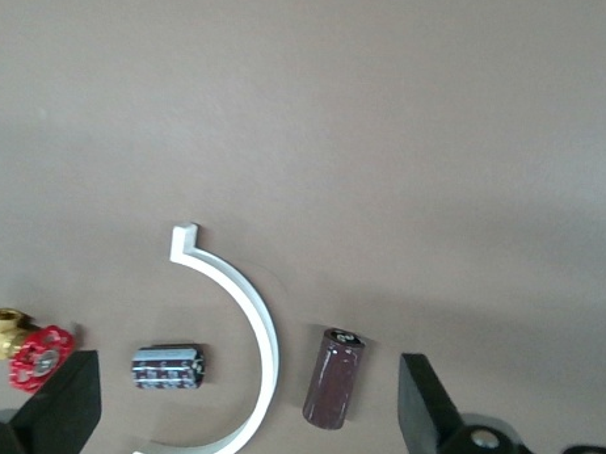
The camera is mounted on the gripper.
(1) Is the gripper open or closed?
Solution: The gripper is open.
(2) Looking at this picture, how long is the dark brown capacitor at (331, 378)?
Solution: 6.7 cm.
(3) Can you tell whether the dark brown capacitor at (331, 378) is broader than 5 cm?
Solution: No.
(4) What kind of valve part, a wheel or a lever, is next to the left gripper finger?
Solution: Wheel
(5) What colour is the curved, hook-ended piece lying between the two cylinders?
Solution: White
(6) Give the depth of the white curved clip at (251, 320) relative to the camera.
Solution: 35.0 cm.
